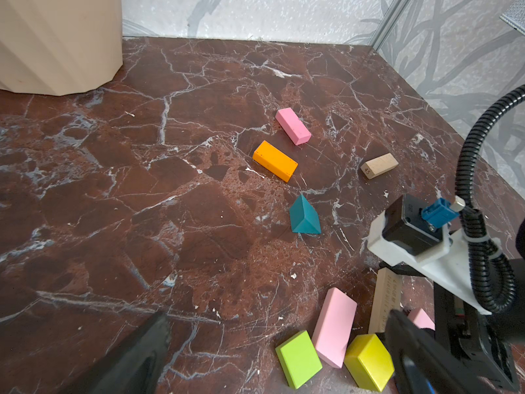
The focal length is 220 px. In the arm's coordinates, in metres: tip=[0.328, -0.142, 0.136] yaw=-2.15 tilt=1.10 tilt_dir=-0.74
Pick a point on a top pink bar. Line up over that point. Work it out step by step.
Top pink bar: at (298, 133)
Spot straight below the gripper: (231, 343)
Error right in the picture ≈ 0.072 m
Error up in the picture ≈ 0.260 m
Picture right, in the arm's axes = (cos(yaw), sin(yaw)) = (cos(-2.15), sin(-2.15)) = (-0.547, -0.837)
Picture up, in the arm's axes = (-sin(yaw), cos(yaw)) = (0.837, -0.547)
Move = error right × picture right + error up × picture up = 0.072 × (-0.547, -0.837) + 0.260 × (0.837, -0.547) = (0.178, -0.202) m
Target = tip + move = (0.328, -0.142) + (0.178, -0.202) = (0.506, -0.344) m
Length of the move = √(0.178² + (-0.202)²) = 0.269 m
Lined up before moving (within 0.02 m)? 0.269 ≥ 0.02, so no
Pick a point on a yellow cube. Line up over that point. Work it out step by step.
Yellow cube: at (268, 156)
Spot straight below the gripper: (231, 343)
Error right in the picture ≈ 0.025 m
Error up in the picture ≈ 0.200 m
Picture right, in the arm's axes = (cos(yaw), sin(yaw)) = (cos(-2.15), sin(-2.15)) = (-0.547, -0.837)
Picture up, in the arm's axes = (-sin(yaw), cos(yaw)) = (0.837, -0.547)
Move = error right × picture right + error up × picture up = 0.025 × (-0.547, -0.837) + 0.200 × (0.837, -0.547) = (0.154, -0.130) m
Target = tip + move = (0.328, -0.142) + (0.154, -0.130) = (0.482, -0.272) m
Length of the move = √(0.154² + (-0.130)²) = 0.202 m
Lined up before moving (within 0.02 m)? 0.202 ≥ 0.02, so no
